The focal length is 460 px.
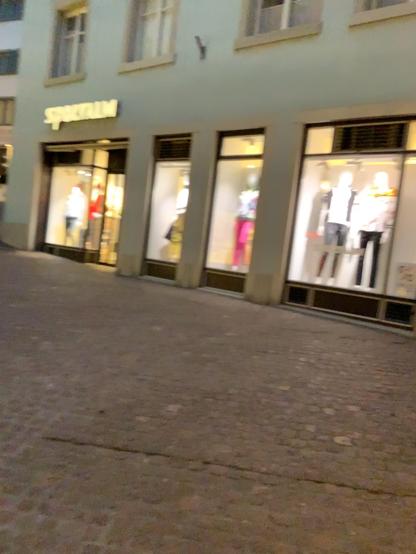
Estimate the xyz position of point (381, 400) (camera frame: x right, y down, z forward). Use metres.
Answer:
(1.33, 0.99, 3.55)

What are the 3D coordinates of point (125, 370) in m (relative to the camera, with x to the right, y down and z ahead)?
(-0.67, 0.81, 3.79)

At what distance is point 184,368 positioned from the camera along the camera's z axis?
3.95 m

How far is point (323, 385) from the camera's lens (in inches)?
148

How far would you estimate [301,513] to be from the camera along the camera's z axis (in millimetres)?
2203

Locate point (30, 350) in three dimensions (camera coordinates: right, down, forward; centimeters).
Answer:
(-153, 69, 401)

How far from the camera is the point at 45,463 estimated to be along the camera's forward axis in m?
2.45

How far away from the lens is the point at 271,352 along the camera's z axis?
4.49m

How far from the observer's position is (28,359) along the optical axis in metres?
3.82

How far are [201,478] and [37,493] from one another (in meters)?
0.81

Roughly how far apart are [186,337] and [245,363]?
89 cm

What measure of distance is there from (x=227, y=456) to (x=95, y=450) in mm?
747

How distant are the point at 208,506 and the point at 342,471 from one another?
843 millimetres

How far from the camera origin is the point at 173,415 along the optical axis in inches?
121

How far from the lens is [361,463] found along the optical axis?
269cm

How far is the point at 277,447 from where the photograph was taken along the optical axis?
279 centimetres

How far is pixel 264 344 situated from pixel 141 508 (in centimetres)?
279
